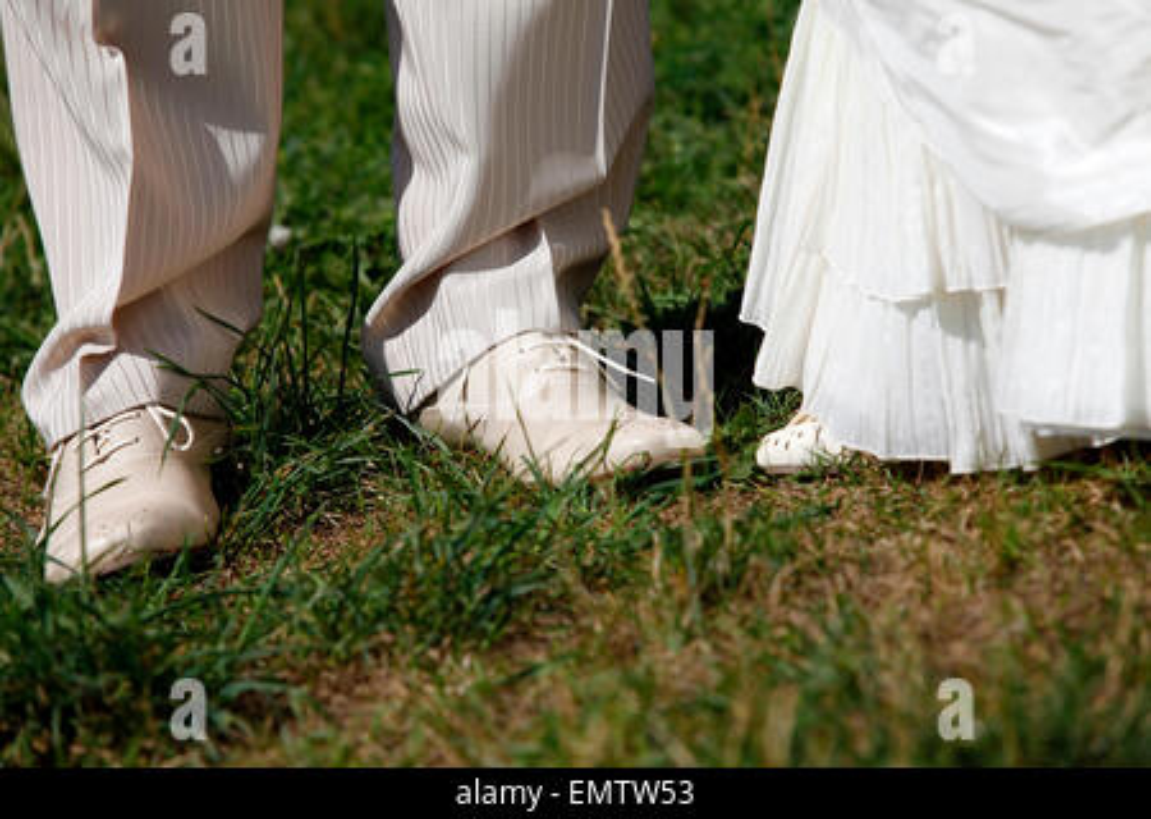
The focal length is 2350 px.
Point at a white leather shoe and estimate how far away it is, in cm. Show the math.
Pixel: (553, 413)
Endpoints: (441, 390), (704, 446)
Apparent size = √((704 - 441)² + (446 - 390)²) = 269 px
Actual size ≈ 25.0 cm
Distance from the camera = focal length × actual size / apparent size = 2350 × 25.0 / 269 = 218.4 cm
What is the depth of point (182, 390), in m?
2.22
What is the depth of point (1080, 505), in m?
1.95
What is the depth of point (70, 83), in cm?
212.5
